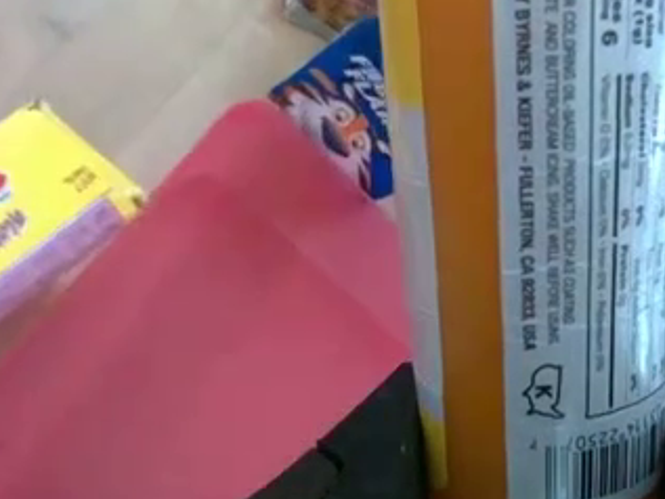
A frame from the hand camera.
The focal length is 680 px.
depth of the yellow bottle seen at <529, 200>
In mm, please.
64 millimeters

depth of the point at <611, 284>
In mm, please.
66 millimeters

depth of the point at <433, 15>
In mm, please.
65 millimeters

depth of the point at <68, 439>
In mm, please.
301 millimeters

